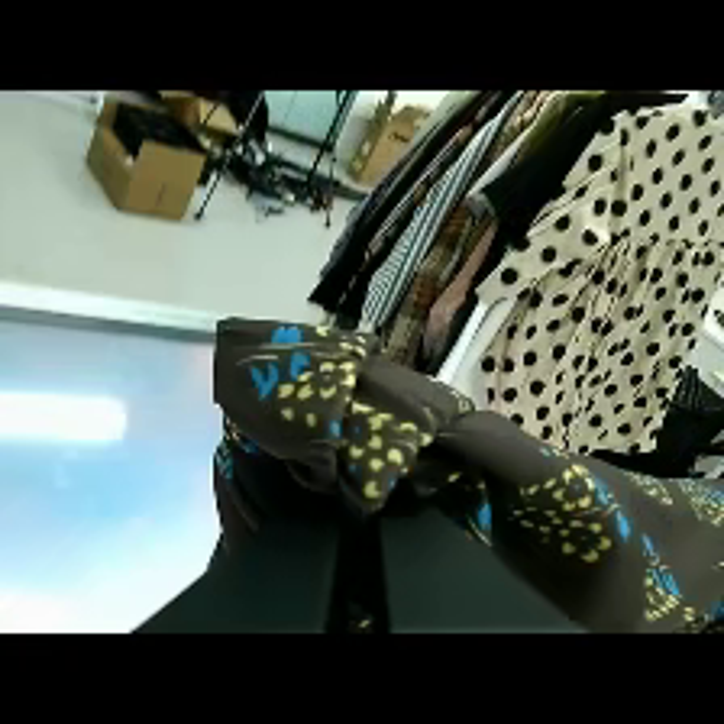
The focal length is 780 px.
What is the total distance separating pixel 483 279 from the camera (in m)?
1.24

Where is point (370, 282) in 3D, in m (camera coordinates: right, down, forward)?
(0.062, -0.173, 1.469)

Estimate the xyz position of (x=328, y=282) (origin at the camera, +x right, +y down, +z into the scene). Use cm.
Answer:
(-1.9, -18.2, 154.4)

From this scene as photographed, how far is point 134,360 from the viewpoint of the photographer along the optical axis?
1135 mm

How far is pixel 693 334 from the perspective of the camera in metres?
1.40

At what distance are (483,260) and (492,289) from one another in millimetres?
59

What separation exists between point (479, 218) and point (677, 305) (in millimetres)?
403

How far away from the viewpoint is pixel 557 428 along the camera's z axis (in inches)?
54.02

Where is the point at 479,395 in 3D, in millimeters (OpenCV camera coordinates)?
(241, 36, 1315)

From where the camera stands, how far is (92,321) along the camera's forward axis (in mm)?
1180

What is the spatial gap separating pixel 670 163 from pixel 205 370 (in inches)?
30.88

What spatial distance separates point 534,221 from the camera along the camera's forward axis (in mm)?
1173

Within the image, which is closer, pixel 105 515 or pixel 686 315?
pixel 105 515

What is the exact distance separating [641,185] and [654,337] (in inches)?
12.25

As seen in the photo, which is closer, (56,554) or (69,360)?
(56,554)

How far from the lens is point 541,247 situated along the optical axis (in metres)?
1.17

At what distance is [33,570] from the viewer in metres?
0.74

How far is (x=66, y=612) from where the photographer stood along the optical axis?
2.369 ft

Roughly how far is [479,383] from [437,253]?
229 millimetres

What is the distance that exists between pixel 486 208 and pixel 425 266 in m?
0.15
